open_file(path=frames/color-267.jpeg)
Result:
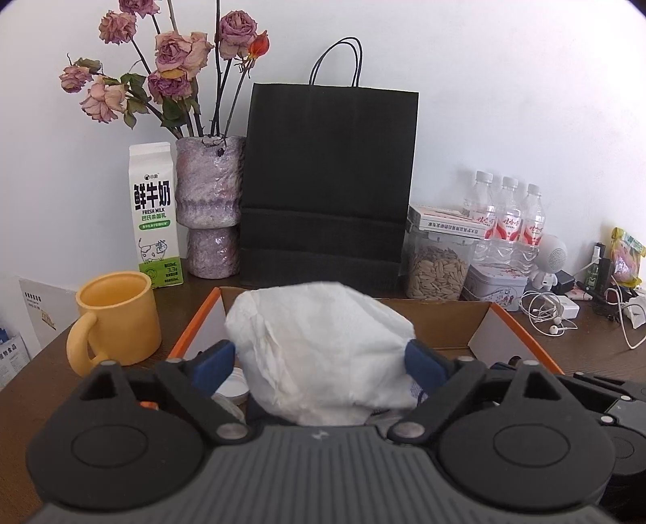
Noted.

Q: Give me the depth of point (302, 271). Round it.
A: approx. 0.48 m
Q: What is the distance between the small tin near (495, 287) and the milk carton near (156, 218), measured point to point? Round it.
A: approx. 0.56 m
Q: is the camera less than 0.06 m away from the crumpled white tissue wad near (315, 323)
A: no
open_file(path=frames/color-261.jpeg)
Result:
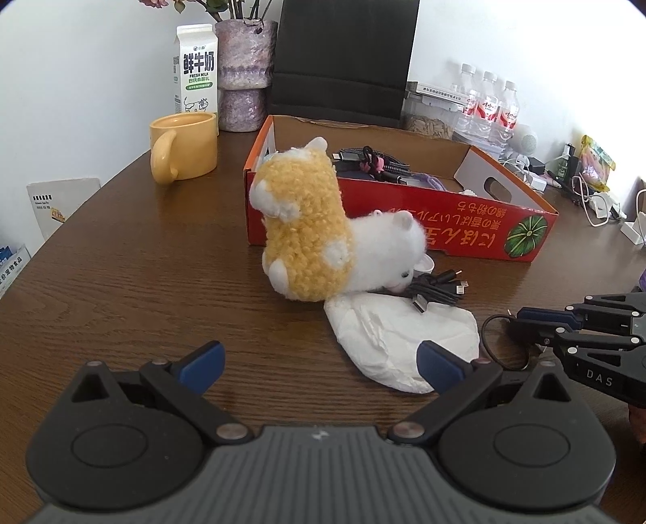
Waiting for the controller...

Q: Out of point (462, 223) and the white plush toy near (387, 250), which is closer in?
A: the white plush toy near (387, 250)
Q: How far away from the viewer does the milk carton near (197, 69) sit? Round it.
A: approx. 0.42 m
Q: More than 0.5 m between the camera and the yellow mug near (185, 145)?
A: no
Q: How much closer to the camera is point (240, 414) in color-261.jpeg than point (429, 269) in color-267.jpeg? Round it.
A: 0.31 m
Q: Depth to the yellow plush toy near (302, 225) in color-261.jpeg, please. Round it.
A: approx. 0.18 m
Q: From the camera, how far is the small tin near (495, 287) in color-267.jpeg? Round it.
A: approx. 0.44 m
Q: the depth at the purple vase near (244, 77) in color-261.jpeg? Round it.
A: approx. 0.47 m
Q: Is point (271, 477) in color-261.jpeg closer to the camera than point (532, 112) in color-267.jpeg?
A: yes
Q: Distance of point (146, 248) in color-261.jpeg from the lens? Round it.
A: approx. 0.25 m
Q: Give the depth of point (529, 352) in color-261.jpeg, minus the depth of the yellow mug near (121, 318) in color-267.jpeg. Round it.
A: -0.06 m
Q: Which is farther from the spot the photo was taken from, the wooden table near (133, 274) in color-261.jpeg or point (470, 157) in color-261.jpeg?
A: point (470, 157) in color-261.jpeg
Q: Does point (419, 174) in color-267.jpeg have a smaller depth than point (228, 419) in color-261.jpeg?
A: no
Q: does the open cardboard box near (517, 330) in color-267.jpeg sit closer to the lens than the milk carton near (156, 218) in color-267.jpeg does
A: yes
